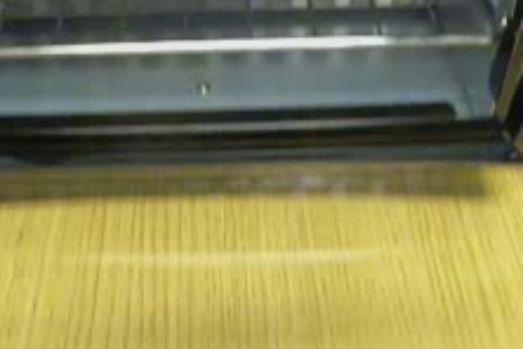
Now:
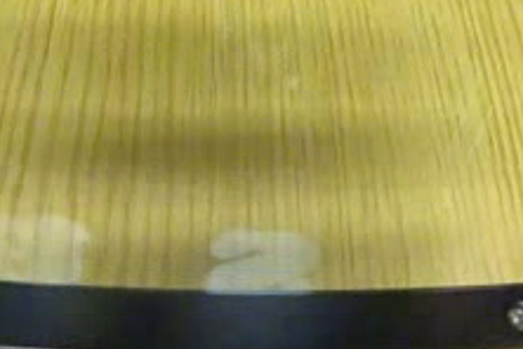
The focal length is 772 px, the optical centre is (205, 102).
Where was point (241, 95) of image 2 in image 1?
[247, 338]
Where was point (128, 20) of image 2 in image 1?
[156, 283]
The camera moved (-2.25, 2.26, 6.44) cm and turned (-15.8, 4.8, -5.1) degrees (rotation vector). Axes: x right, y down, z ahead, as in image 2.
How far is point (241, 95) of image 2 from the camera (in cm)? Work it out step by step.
Same point in image 1: (247, 338)
Lens distortion: too large to triangulate
Estimated depth ≈ 20.7 cm
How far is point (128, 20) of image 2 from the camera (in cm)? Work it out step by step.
Same point in image 1: (156, 283)
Lens distortion: too large to triangulate
Estimated depth ≈ 21.9 cm
